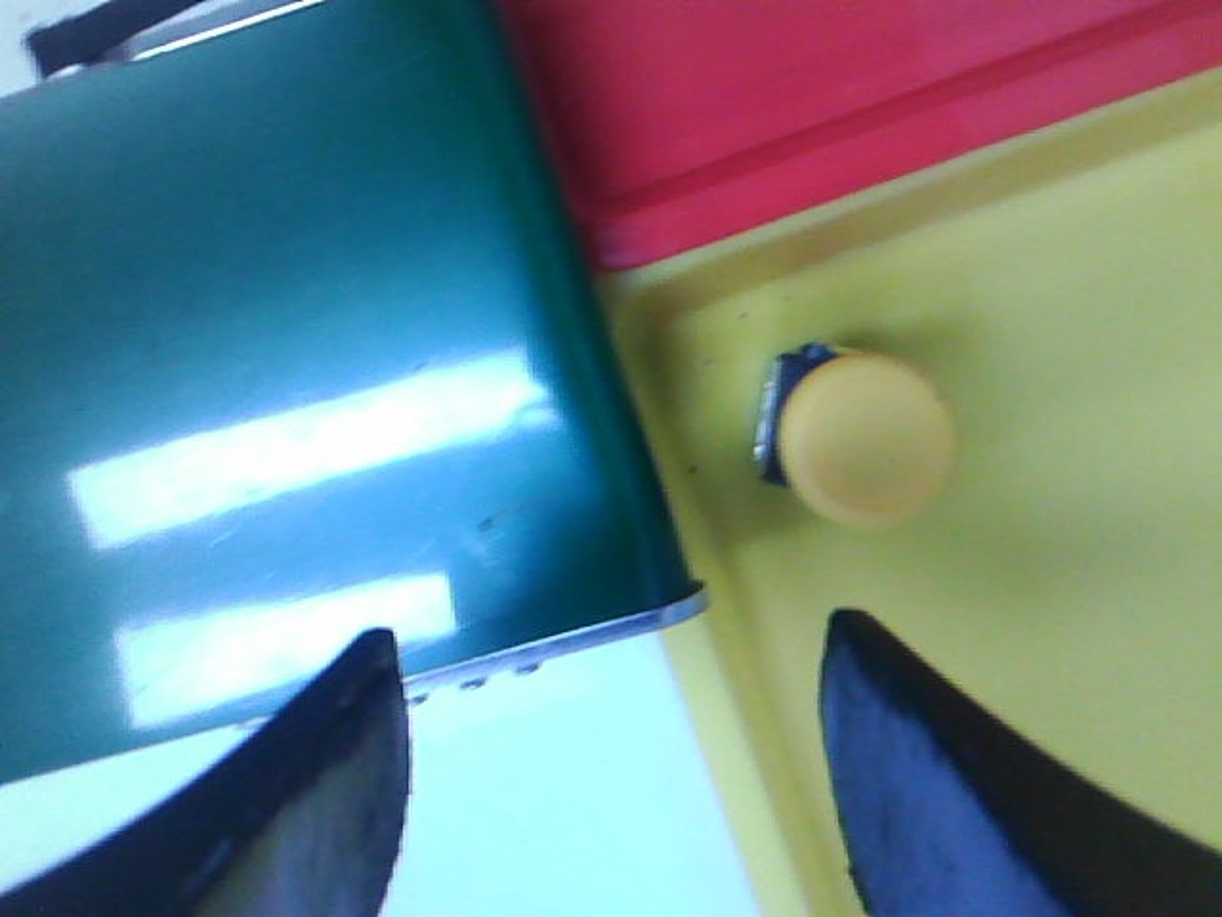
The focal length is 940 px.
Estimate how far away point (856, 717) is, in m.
0.10
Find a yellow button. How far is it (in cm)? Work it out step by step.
Location: (867, 428)
Edge pixels: (779, 440), (953, 440)
Apparent span = 953 - 779 = 174 px
Real span ≈ 3.6 cm
Distance = focal length × real span / apparent span = 940 × 3.6 / 174 = 19.4 cm
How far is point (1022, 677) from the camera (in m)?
0.28
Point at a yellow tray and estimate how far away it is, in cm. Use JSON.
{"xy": [1041, 268], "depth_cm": 27.4}
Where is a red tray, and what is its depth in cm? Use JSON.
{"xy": [707, 119], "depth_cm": 27.1}
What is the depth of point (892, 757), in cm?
9.1
